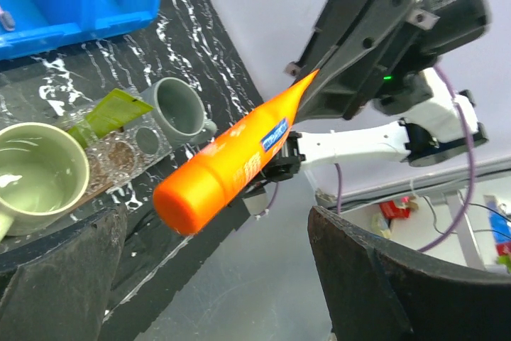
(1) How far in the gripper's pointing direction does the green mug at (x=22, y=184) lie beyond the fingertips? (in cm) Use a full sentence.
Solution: Projected onto the approach axis, the distance from the fingertips to the green mug at (x=22, y=184) comes to 12.3 cm.
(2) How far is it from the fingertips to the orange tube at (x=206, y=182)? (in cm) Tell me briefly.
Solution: The orange tube lies roughly 1.8 cm from the fingertips.
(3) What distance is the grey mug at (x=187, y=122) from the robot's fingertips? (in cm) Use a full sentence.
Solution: Right now, the grey mug at (x=187, y=122) is 35.6 cm from the gripper tips.
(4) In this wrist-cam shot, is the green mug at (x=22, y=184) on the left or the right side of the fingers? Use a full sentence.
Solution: The green mug at (x=22, y=184) is positioned to the gripper's left.
